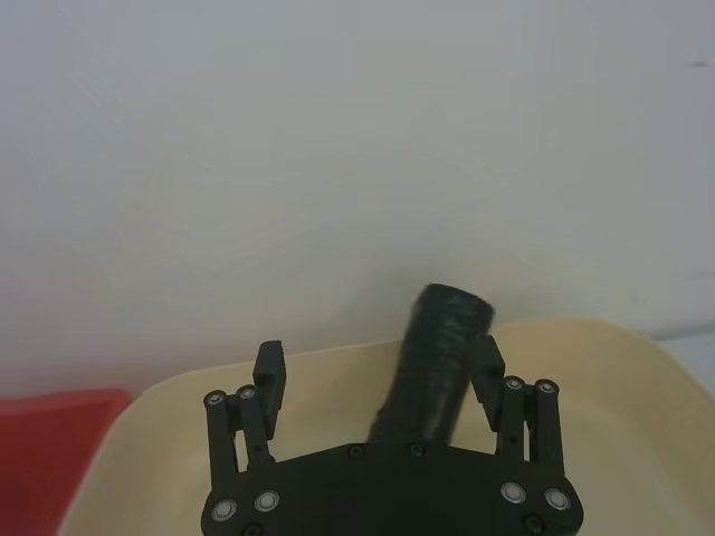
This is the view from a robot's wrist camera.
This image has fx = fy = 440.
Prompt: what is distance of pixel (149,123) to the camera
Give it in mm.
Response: 245mm.

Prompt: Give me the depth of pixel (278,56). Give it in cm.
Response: 23.4cm.

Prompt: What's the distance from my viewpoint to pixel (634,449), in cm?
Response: 29.6cm.

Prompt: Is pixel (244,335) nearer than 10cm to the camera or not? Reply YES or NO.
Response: NO.

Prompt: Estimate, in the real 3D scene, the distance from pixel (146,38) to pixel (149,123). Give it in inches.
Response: 1.7in.

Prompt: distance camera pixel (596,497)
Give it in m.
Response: 0.276m.

